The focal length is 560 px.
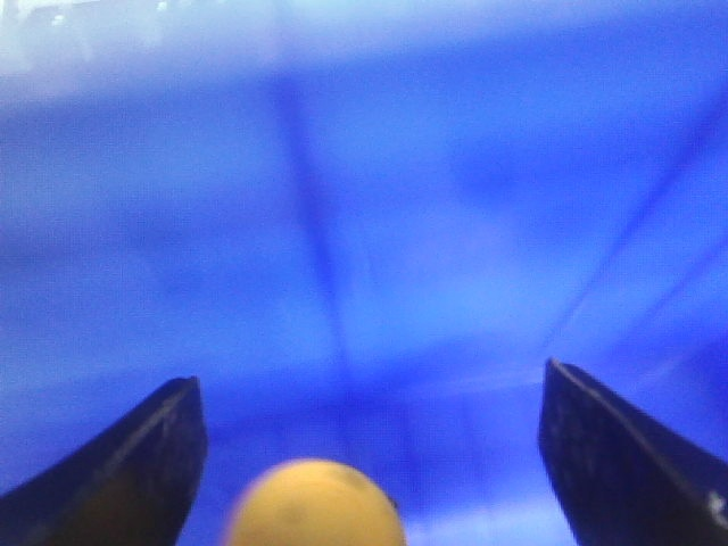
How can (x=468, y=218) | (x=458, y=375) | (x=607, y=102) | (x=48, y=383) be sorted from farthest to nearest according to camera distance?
(x=458, y=375) → (x=48, y=383) → (x=468, y=218) → (x=607, y=102)

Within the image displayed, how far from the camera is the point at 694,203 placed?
0.391 ft

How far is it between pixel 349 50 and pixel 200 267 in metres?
0.06

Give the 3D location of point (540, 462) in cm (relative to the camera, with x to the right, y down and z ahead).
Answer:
(6.1, 7.1, 19.9)

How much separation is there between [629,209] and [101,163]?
0.10 metres

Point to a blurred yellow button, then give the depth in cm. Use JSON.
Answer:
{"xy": [316, 505], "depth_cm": 12.4}

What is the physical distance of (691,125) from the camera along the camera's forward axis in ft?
0.32

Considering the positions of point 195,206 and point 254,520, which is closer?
point 195,206

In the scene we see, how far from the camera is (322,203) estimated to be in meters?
0.10

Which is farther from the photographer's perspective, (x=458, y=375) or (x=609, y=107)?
(x=458, y=375)

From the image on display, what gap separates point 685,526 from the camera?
0.07m

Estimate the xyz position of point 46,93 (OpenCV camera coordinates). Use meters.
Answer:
(-0.044, -0.023, 0.077)

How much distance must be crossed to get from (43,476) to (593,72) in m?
0.10

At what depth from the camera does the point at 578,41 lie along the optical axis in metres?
0.08

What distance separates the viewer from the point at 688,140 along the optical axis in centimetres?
10.0

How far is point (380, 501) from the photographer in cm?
13.2

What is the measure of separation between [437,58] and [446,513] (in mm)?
162

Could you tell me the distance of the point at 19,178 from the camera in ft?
0.29
